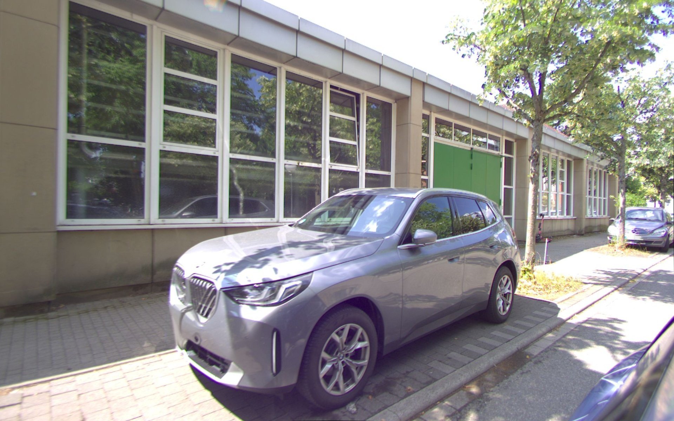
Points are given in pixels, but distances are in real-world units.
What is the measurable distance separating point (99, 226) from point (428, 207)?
447 centimetres

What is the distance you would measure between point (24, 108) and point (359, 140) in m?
6.17

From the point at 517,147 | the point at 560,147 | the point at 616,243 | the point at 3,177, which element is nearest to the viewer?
the point at 3,177

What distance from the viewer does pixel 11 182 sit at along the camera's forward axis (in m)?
4.09

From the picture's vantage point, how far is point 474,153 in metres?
12.0

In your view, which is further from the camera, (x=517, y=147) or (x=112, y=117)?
(x=517, y=147)

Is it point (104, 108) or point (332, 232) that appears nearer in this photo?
point (332, 232)

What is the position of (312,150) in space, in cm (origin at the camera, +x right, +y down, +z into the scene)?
(-44, -120, 773)

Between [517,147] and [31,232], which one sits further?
[517,147]

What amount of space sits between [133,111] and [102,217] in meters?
1.77

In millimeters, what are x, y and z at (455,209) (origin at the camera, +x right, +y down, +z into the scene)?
(1414, 36, 3994)

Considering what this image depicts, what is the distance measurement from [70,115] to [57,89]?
1298 mm

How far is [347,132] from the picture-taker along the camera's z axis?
8.72 meters

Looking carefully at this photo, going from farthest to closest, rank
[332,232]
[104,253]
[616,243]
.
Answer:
[616,243], [104,253], [332,232]

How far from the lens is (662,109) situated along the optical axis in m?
10.9

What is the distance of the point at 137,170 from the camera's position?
5.40 metres

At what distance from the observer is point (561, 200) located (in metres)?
17.5

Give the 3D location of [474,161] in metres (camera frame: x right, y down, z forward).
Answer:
(4.90, -1.49, 12.03)

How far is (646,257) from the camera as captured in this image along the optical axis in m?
10.7

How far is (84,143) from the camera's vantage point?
203 inches

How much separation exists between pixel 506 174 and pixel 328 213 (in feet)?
38.4

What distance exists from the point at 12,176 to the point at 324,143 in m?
5.26

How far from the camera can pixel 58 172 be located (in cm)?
452
